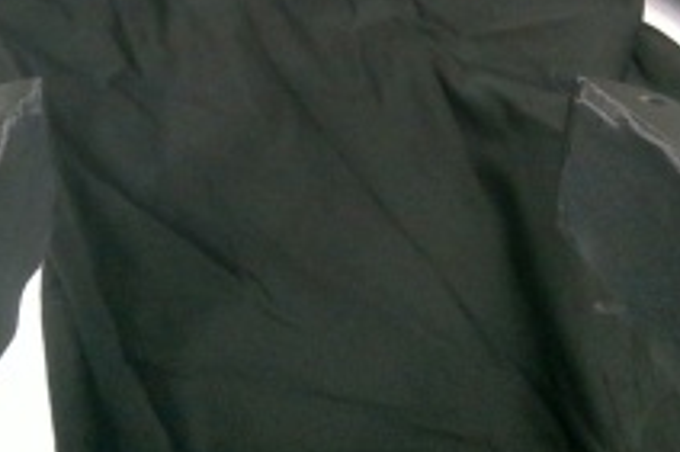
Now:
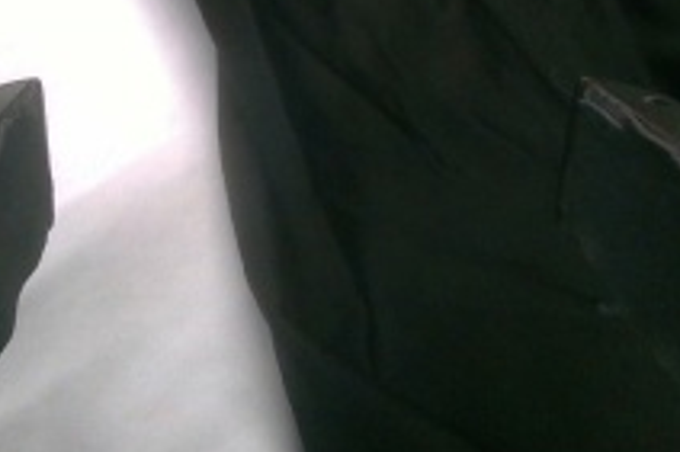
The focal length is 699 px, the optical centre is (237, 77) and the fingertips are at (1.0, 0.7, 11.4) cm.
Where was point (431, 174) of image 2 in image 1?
[258, 313]
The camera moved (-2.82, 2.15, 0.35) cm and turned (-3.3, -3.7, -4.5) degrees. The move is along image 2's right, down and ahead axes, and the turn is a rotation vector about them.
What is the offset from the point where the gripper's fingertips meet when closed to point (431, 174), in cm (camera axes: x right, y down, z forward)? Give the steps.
Same point in image 1: (258, 313)
Lens distortion: small
Corrected for the turn = (258, 313) rotated by (3.3, 3.7, 4.5) degrees = (286, 272)
Shift in x = 286 - 431 = -145 px
Pixels from centre = 286 - 237 = 49 px
Depth = (focal length · move right - pixels from centre · move ahead) / shift = (699 · (-2.82) - 49 · 0.35) / (-145) = (-1971.18 - 17.15) / (-145) = -1988.33 / (-145) = 13.7 cm
Right of the camera = (x - centre x) · depth / focal length = (431 - 237) · 13.7 / 699 = 3.8 cm
Down from the camera = (y - centre y) · depth / focal length = (174 - 77) · 13.7 / 699 = 1.9 cm
Offset = (right, down, depth) - fingertips = (3.8, 1.9, 13.7) - (1.0, 0.7, 11.4) = (2.8, 1.2, 2.3) cm
Between the fingers? no
